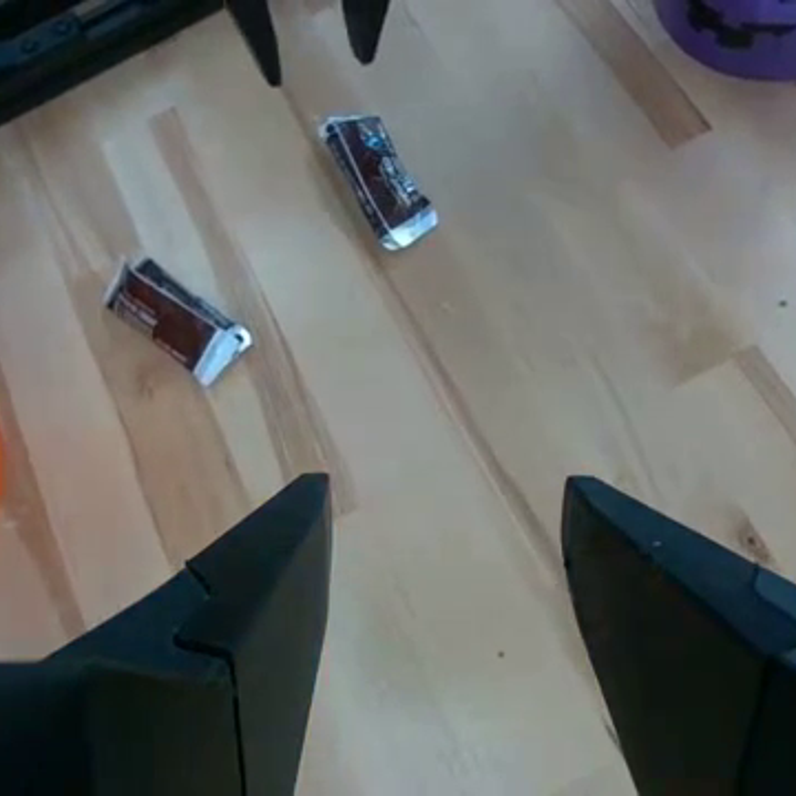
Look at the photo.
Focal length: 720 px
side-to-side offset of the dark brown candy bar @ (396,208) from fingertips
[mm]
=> Left 11mm
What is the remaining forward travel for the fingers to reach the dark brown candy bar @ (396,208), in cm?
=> ~24.4cm
